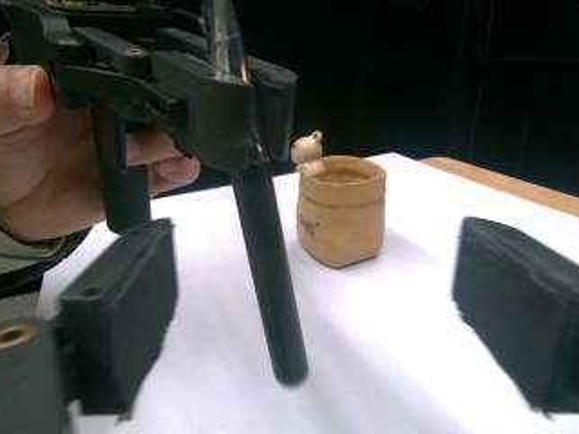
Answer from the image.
Query: Given the black handle @ (x=270, y=272) and the spot at (x=540, y=103), return the one farther from the camera.
Result: The spot at (x=540, y=103).
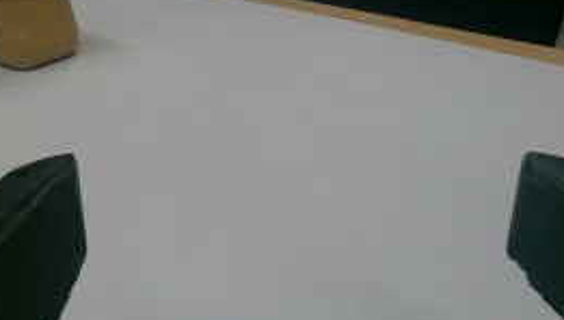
Query: Given the spot at (x=428, y=267) and the spot at (x=539, y=135), return the one farther from the camera.
Result: The spot at (x=539, y=135).
